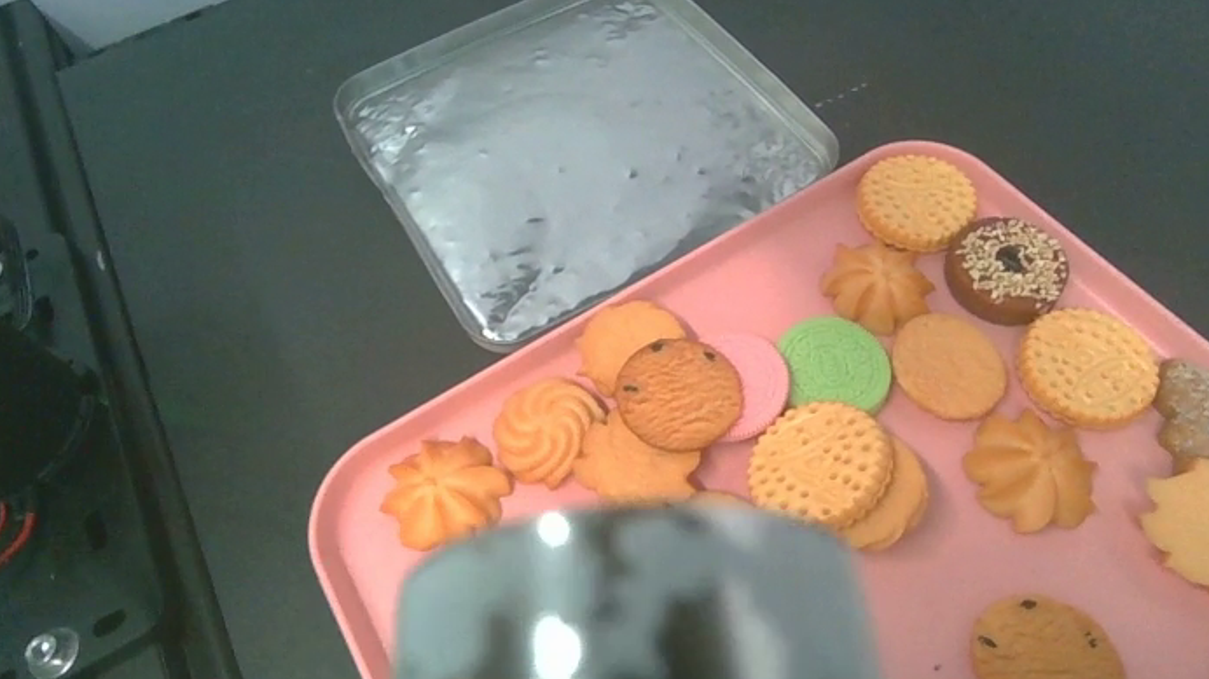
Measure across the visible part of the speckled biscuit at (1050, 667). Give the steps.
Actual span ≈ 4.4 cm
Edges: (974, 667), (1122, 667)
Apparent span = 1122 - 974 = 148 px
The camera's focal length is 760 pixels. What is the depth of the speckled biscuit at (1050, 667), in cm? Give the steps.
Distance from the camera = focal length * actual span / apparent span = 760 * 4.4 / 148 = 22.6 cm
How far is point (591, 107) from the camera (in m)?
0.36
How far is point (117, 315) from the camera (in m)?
0.32
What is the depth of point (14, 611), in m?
0.25
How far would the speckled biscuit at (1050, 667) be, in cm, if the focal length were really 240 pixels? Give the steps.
Distance from the camera = focal length * actual span / apparent span = 240 * 4.4 / 148 = 7.1 cm
